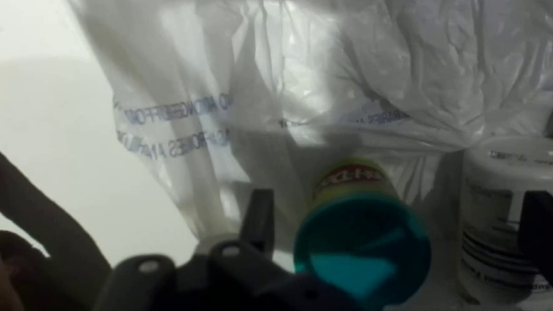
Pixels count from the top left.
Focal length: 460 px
How long would a straight line from the point at x=95, y=128 to the point at x=21, y=296 be (millimetres)? Roughly is fine.
85mm
Tell me the distance between the point at x=527, y=151 and the point at x=119, y=179. I need it in millimetres. Roughly is fine.
183mm
Determine the distance from the point at x=419, y=229 to the point at x=22, y=230. I need it in millimetres. Roughly is fine.
193mm
Camera-to-point at x=527, y=151 range (millimetres)? Roughly is fine.
179mm
depth check: the point at x=419, y=229 vs the point at x=21, y=296, which is farther
the point at x=21, y=296
